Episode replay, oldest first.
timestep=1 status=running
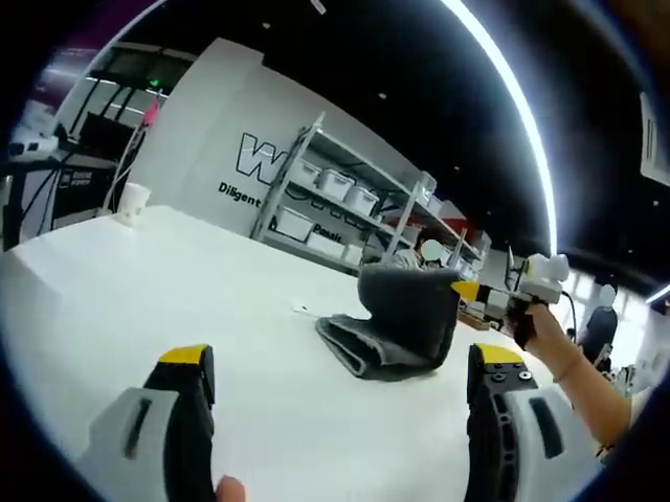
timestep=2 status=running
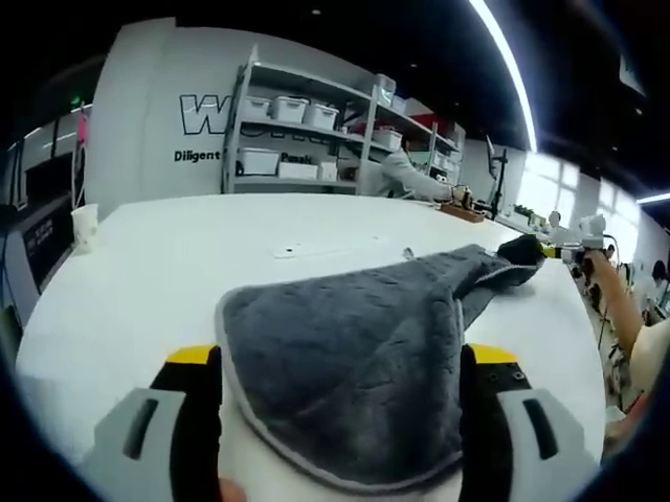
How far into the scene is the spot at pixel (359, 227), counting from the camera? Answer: 0.59 m
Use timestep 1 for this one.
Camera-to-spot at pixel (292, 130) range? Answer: 2.39 m
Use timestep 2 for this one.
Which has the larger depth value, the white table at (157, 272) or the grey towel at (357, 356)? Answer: the white table
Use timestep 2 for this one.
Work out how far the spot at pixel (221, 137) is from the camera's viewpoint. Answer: 1.93 m
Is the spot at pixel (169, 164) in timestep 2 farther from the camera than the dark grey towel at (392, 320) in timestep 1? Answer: yes
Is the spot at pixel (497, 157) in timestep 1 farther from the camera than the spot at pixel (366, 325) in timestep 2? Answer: yes
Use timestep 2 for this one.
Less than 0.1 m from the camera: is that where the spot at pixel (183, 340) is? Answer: no
